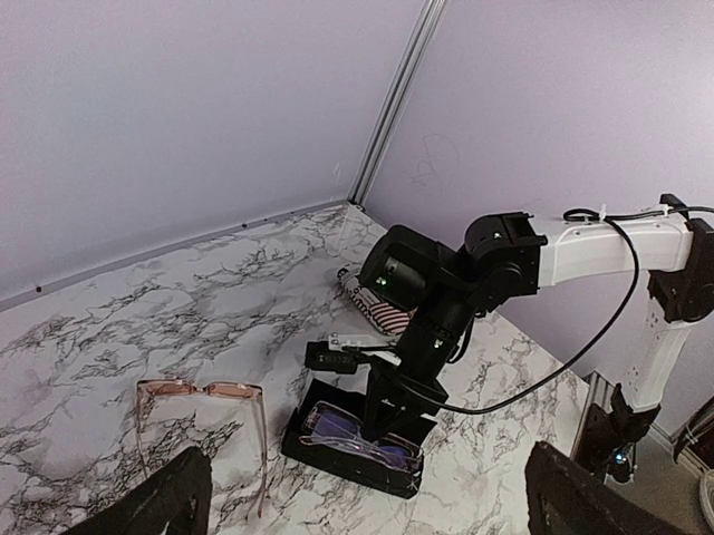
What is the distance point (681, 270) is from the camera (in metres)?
0.31

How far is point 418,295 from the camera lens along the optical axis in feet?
1.19

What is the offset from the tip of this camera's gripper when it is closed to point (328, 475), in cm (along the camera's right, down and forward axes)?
(-4.1, 17.4, 29.4)

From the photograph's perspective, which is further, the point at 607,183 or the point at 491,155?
the point at 491,155

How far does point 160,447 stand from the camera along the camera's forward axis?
13.33 inches

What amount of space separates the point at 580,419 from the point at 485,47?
30.15 inches

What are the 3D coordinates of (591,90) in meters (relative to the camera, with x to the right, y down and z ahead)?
(0.434, -0.352, 0.571)

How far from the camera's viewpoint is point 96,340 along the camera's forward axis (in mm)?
401

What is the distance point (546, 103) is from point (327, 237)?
52.7 centimetres

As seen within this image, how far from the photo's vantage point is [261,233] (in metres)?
0.70

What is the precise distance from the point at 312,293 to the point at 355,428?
267mm

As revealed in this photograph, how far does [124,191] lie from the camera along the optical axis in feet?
1.58

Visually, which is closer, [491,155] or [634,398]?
[634,398]

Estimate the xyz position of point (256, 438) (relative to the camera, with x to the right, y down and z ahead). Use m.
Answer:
(-0.124, 0.187, 0.393)

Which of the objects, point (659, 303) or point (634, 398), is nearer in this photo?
point (659, 303)

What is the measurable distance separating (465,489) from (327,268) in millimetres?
442

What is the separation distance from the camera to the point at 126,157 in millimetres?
452

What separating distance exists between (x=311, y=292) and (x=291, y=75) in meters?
0.38

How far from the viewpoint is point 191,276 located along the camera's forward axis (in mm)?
551

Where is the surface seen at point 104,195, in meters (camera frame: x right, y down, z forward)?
(-0.381, -0.117, 0.455)

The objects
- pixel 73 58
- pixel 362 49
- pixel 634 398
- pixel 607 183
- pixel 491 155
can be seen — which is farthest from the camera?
pixel 491 155

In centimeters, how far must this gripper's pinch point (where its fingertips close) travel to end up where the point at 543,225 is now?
31.2

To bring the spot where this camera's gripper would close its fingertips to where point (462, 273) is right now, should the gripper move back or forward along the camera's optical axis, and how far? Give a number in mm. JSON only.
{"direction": "forward", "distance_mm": 256}

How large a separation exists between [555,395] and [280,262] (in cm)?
56.1

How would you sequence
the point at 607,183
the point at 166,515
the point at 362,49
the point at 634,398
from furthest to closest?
the point at 362,49 → the point at 607,183 → the point at 634,398 → the point at 166,515

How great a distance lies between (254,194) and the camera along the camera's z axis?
2.333ft

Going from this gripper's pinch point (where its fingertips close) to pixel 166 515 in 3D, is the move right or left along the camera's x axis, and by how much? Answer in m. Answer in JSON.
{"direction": "left", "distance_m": 0.047}
